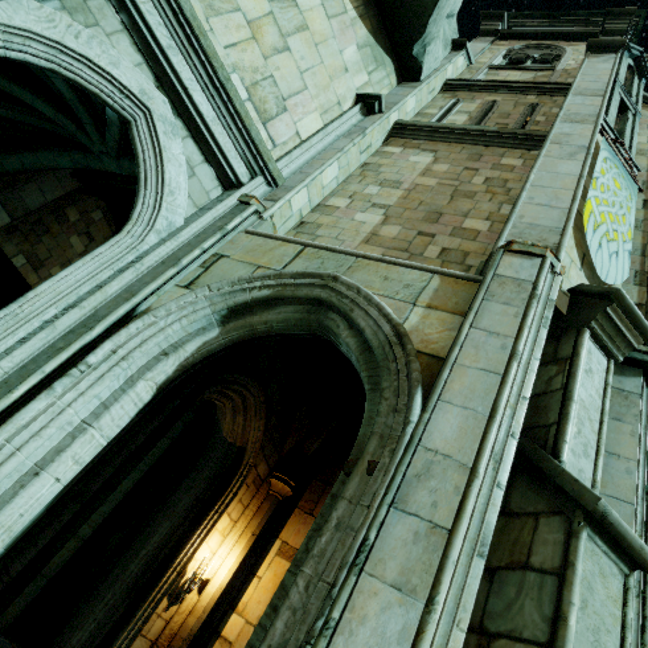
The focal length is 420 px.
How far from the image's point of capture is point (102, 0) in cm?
573

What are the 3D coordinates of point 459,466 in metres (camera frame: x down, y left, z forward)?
(1.06, -1.01, 3.02)

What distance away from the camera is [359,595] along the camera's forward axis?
250 centimetres

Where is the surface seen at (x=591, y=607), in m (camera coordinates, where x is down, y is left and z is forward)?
(1.89, -1.78, 2.58)

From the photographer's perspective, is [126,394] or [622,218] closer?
[126,394]

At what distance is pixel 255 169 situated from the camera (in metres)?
7.03

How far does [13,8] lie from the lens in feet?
16.3

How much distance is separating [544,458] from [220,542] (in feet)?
23.4

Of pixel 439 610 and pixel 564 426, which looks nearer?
pixel 439 610

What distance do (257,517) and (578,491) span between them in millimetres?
7173

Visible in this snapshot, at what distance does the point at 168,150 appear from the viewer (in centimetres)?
616

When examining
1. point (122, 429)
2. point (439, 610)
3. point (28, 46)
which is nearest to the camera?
point (439, 610)

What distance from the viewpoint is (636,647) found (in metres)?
3.07

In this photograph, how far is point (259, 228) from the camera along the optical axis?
6480mm

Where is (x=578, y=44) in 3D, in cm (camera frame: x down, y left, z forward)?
(-935, -858, 1403)

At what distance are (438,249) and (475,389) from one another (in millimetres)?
3258

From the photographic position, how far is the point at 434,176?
8.06 metres

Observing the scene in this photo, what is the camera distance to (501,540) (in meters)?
3.23

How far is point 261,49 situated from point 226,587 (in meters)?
9.68

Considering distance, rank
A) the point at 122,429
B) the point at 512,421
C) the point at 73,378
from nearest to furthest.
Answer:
the point at 512,421
the point at 73,378
the point at 122,429

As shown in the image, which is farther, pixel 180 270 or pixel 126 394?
pixel 180 270

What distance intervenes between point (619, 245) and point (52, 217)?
14704 mm

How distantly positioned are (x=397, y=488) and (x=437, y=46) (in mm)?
11827
